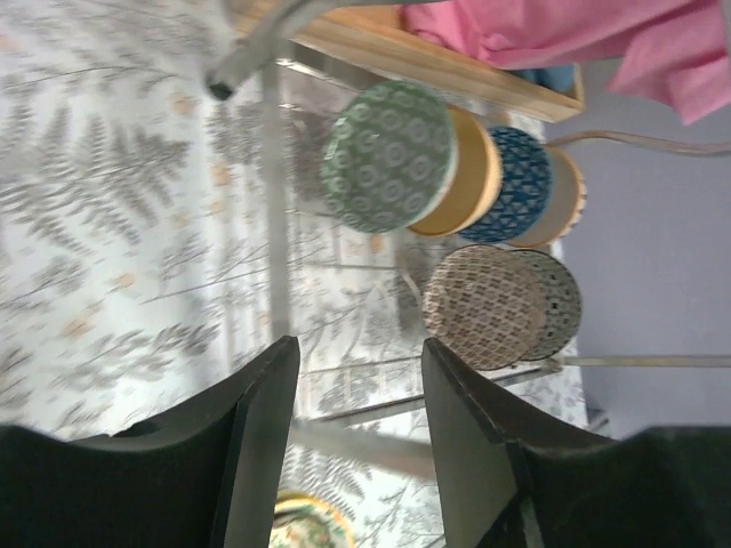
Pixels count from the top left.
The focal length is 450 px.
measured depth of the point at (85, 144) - 11.5 in
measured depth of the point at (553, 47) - 18.9 in
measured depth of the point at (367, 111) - 13.9 in
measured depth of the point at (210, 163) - 13.7 in
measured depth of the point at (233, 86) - 13.8 in
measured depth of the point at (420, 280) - 19.4 in
